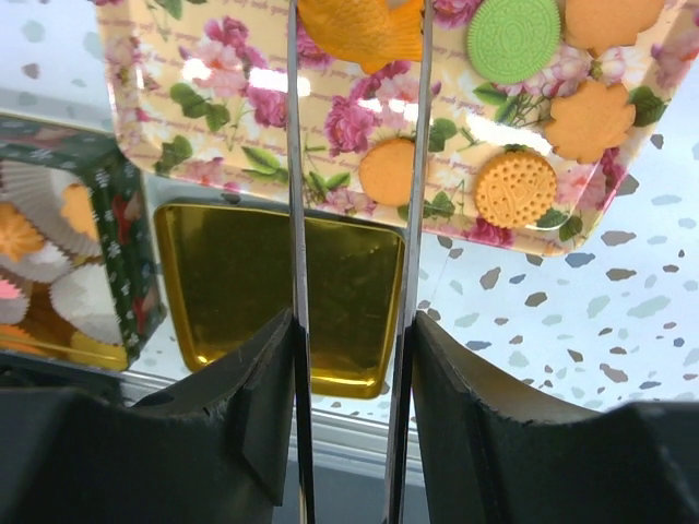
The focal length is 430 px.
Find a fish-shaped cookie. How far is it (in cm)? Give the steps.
Pixel: (359, 26)
Edge pixels: (310, 37), (421, 37)
Span in pixels = 421 - 310 = 111 px
Actual span ≈ 4.8 cm
Depth = focal length × actual span / span in pixels = 430 × 4.8 / 111 = 18.6 cm
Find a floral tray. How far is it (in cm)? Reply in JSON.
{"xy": [220, 109], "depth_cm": 25.4}
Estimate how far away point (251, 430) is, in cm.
7.9
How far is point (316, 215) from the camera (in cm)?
28.9
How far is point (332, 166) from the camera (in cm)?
26.7
